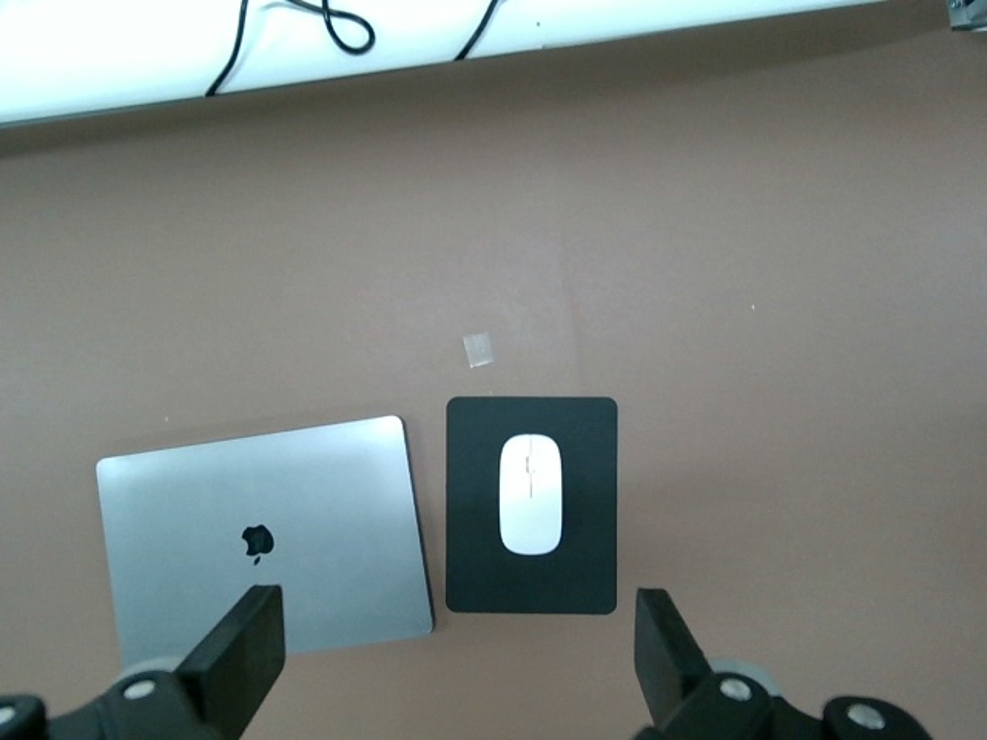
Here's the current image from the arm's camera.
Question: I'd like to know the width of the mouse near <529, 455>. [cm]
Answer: It's about 5.9 cm across.

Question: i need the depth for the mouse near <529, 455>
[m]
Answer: Maybe 0.572 m.

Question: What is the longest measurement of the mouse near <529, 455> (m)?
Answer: My estimate is 0.114 m.

